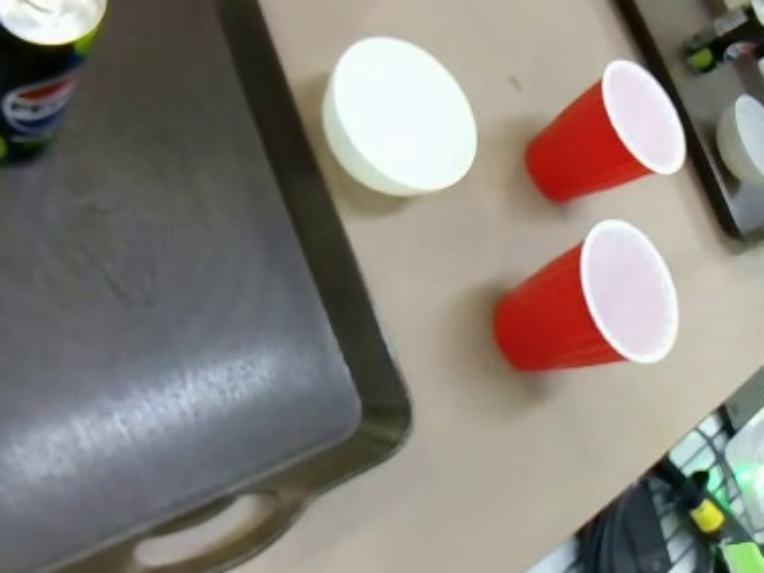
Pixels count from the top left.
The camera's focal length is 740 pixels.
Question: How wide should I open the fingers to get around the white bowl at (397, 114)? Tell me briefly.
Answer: The real width of the white bowl at (397, 114) is roughly 0.119 metres.

